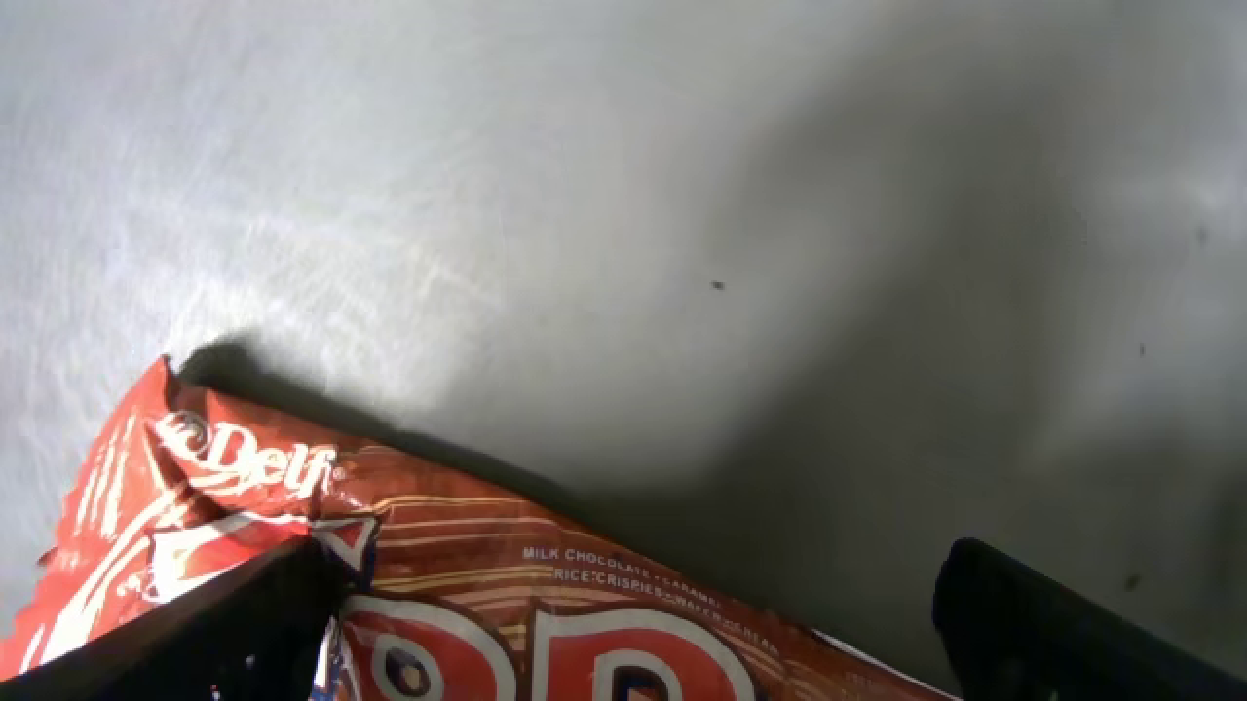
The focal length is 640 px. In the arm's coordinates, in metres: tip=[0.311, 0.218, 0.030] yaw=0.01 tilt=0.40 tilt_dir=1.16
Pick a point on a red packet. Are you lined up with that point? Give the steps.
Red packet: at (488, 604)
Where the gripper would land: (620, 572)
Gap right in the image ≈ -0.019 m
Gap up in the image ≈ -0.003 m
Image right, in the arm's axes = (cos(yaw), sin(yaw)) = (cos(0.01), sin(0.01)) = (1.000, 0.010)
Image up, in the arm's axes = (-sin(yaw), cos(yaw)) = (-0.010, 1.000)
Move = gap right × image right + gap up × image up = -0.019 × (1.000, 0.010) + (-0.003) × (-0.010, 1.000) = (-0.019, -0.003) m
New position = tip + move = (0.311, 0.218) + (-0.019, -0.003) = (0.292, 0.215) m
Distance to move = √((-0.019)² + (-0.003)²) = 0.019 m
Lined up (within 0.02 m)? 0.019 < 0.02, so yes
